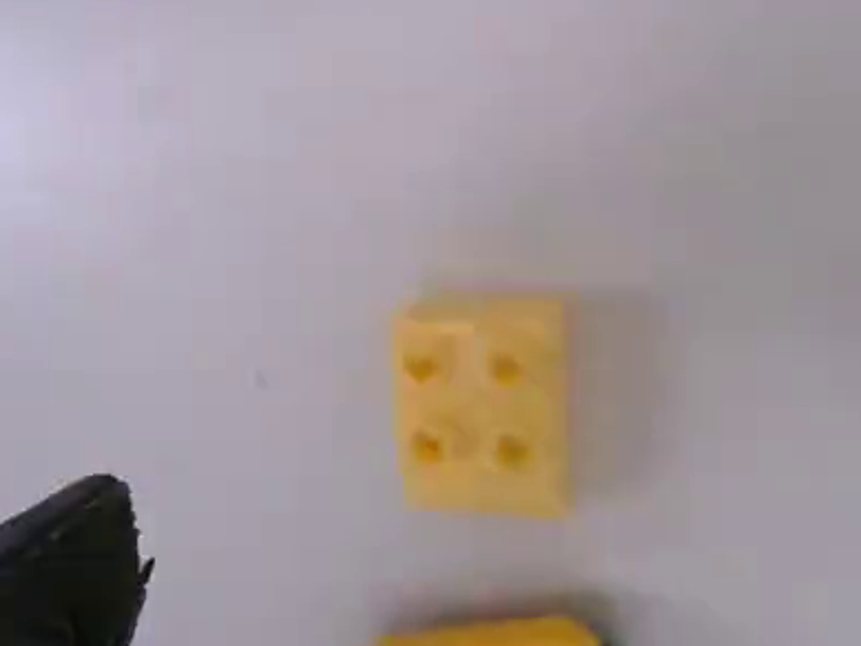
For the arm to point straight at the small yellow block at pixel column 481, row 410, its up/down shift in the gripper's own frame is 3.7 centimeters down.
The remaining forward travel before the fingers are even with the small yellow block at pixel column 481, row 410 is 6.4 centimeters.
